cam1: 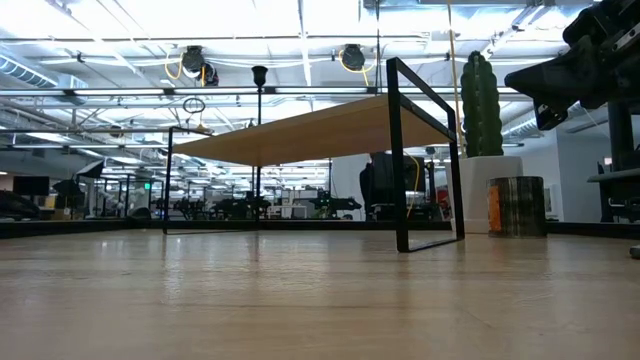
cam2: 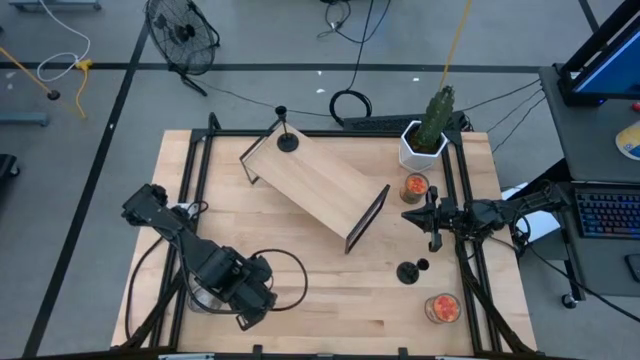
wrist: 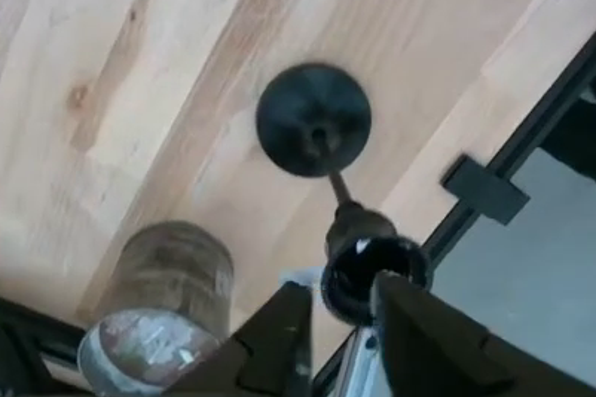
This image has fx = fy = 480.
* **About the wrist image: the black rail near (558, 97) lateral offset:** 14.9 cm right
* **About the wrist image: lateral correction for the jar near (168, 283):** 7.8 cm left
